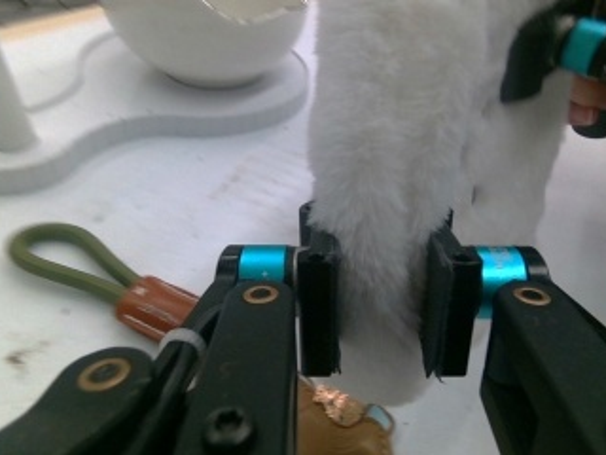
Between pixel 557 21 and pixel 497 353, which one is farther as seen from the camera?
pixel 557 21

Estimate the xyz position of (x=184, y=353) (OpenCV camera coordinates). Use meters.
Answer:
(-0.019, 0.021, 0.069)

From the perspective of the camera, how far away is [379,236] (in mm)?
90

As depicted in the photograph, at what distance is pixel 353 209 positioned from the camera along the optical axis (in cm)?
9.1

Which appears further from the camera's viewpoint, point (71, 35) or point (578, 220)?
point (71, 35)

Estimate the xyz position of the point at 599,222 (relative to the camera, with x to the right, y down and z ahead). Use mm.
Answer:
(196, -3, 256)

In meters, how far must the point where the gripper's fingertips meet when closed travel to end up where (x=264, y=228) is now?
0.115

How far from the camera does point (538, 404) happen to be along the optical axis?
0.056 metres

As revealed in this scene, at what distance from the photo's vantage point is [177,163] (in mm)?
253

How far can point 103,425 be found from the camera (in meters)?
0.052

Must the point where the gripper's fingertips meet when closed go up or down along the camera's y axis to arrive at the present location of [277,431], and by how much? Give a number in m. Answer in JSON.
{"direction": "down", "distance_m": 0.016}

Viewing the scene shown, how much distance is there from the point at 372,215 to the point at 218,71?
22.1cm

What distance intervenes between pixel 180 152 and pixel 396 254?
8.01 inches

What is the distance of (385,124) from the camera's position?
88mm

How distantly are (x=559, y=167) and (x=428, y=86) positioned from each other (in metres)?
0.272

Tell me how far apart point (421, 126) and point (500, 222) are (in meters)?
0.086

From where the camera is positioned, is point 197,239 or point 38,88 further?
point 38,88

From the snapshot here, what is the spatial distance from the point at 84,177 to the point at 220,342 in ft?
0.685

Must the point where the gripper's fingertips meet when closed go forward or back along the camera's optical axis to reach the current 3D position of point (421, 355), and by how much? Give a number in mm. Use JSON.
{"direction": "back", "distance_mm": 17}

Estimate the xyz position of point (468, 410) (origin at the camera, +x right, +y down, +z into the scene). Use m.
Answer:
(0.066, 0.073, 0.158)

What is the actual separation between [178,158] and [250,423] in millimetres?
230

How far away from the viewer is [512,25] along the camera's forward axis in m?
0.121

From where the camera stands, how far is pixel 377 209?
0.294 feet

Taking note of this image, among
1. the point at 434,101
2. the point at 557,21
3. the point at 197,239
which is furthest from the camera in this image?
the point at 197,239

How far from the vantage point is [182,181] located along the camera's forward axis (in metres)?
0.242

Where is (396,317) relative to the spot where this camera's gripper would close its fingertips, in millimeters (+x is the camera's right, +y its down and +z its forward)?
(3, 13, -19)

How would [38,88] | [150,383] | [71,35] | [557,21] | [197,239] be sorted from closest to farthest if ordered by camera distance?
[150,383] < [557,21] < [197,239] < [38,88] < [71,35]
